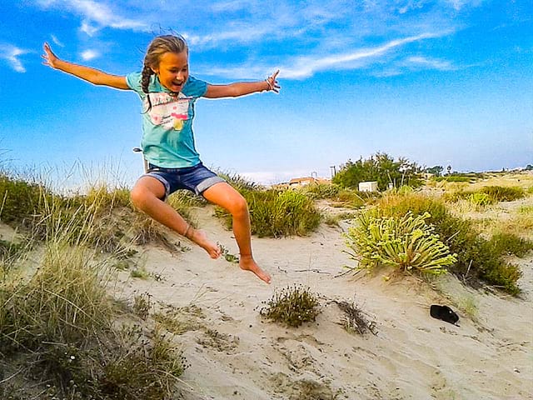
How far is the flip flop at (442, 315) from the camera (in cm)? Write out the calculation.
Edge pixels: (429, 308), (459, 318)
Actual size ≈ 37.9 cm
Size in the image = √((459 - 429)² + (318 - 308)²) = 32 px
Focal length ≈ 510 px
Depth = focal length · actual size / size in the image = 510 · 37.9 / 32 = 604.0 cm
